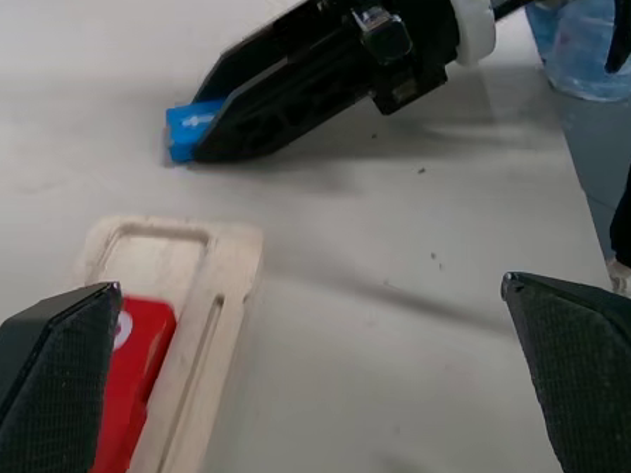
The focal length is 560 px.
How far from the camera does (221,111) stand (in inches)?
8.18

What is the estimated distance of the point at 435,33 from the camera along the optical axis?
0.640 ft

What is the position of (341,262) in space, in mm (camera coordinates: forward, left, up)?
(179, -8, -9)

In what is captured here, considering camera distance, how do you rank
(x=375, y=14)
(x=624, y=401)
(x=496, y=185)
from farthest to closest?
(x=496, y=185)
(x=375, y=14)
(x=624, y=401)

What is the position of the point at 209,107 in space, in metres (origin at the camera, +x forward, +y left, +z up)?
(0.227, 0.044, 0.052)

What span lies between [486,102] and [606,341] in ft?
0.64

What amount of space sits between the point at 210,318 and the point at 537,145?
15.0cm

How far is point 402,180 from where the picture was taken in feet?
0.69

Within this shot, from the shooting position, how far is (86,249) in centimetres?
17.9

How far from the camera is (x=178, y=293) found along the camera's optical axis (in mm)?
166

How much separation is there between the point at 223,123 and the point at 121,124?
0.06m

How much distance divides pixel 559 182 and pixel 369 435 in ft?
0.42

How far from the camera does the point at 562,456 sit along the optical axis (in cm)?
8.5

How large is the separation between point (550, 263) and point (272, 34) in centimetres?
13.8

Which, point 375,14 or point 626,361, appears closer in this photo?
point 626,361

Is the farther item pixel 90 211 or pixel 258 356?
pixel 90 211

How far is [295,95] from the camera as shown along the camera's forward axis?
20.1 cm

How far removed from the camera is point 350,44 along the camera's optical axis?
0.631ft

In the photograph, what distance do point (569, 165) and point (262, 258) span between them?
125 mm

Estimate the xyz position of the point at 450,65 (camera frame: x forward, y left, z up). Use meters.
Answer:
(0.277, -0.063, 0.082)

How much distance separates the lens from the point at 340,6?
19.3 centimetres

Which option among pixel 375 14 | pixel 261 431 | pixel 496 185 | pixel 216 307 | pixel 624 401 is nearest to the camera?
pixel 624 401

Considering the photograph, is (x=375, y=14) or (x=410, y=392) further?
(x=375, y=14)
